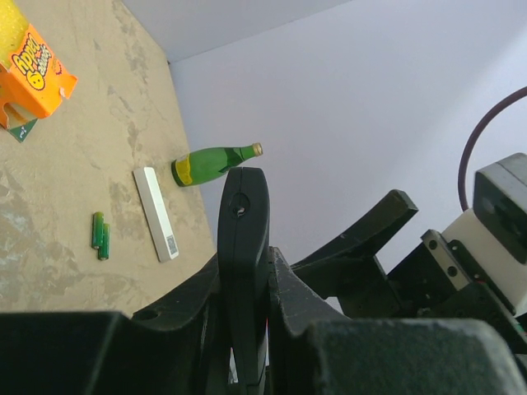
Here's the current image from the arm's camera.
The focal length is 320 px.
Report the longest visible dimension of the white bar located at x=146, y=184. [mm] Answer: 146 mm
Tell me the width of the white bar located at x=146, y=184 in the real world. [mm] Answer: 31 mm
